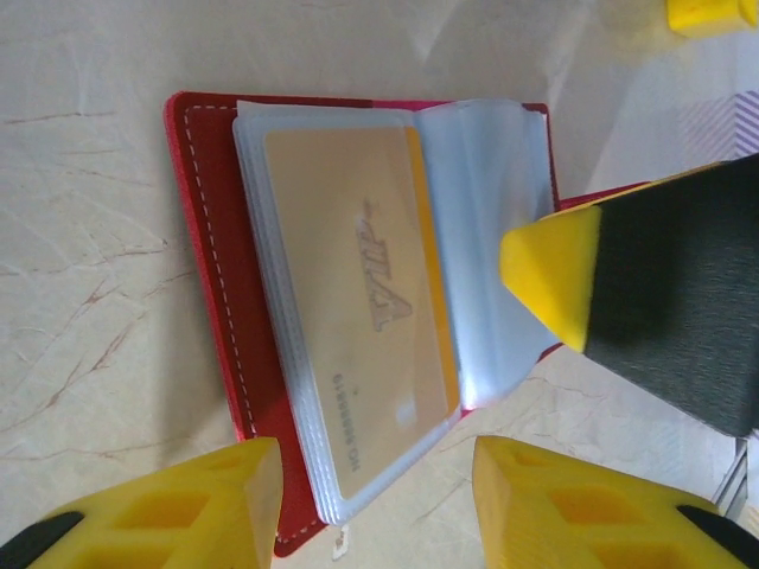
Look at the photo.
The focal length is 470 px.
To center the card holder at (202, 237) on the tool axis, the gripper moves 1.4 inches left and 1.6 inches up.
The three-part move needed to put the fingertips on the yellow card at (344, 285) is 0.3 inches left, 1.0 inches up and 1.2 inches forward.
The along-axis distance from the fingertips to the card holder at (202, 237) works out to 0.7 inches.
